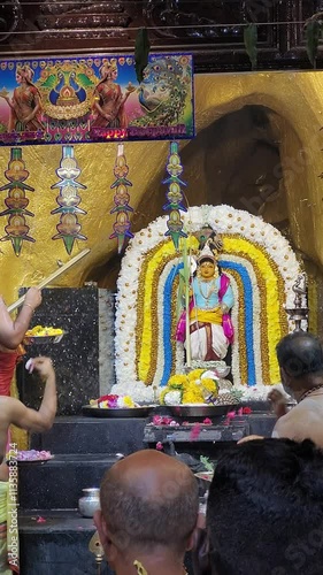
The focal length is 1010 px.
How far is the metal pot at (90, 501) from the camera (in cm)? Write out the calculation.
Edges: (89, 487), (89, 518)
Real size ~ 20.3 cm
Apparent size = 518 - 487 = 31 px
Distance = focal length * real size / apparent size = 1010 * 20.3 / 31 = 661.4 cm
